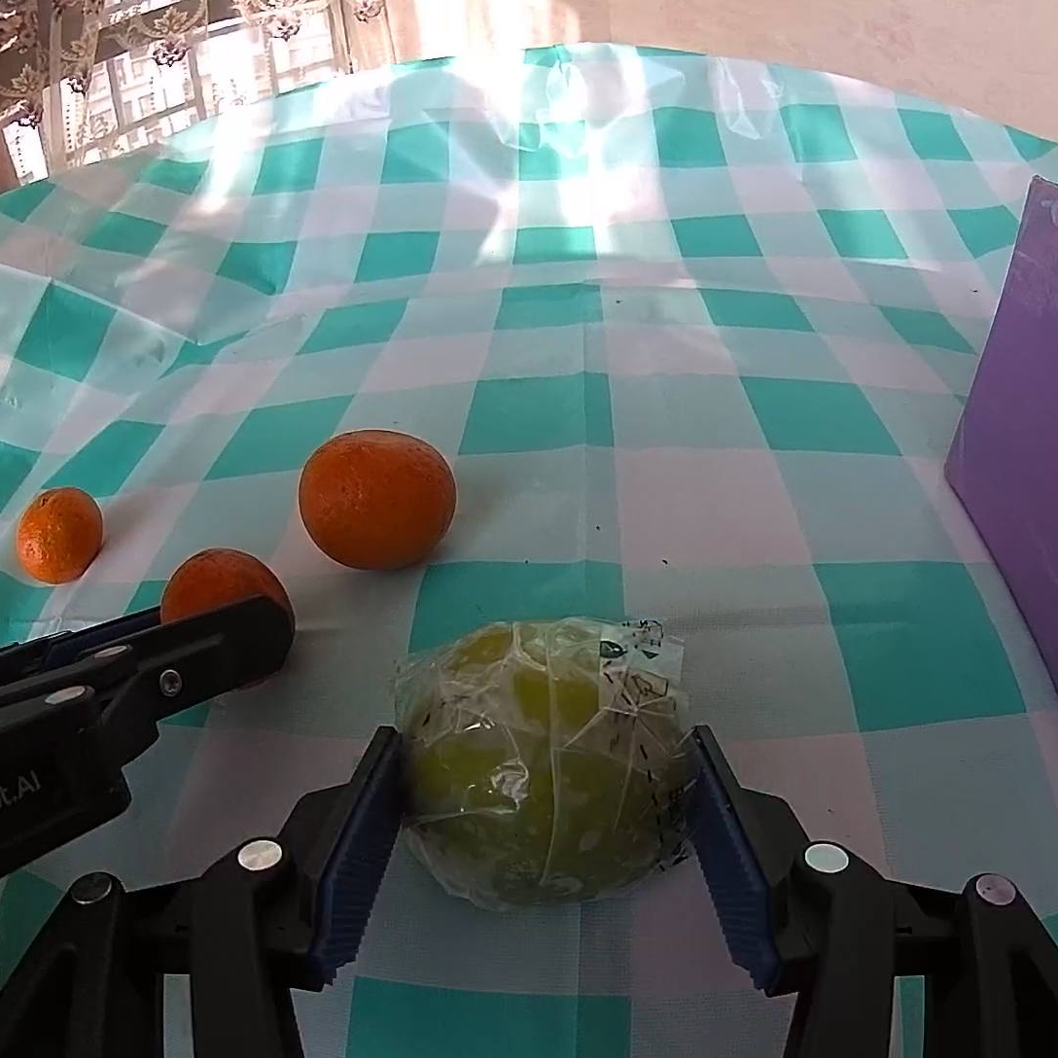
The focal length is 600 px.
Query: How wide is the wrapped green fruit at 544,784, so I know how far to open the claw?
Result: About 2.0 in across.
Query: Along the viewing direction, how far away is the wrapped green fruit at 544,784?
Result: It's about 3.6 in away.
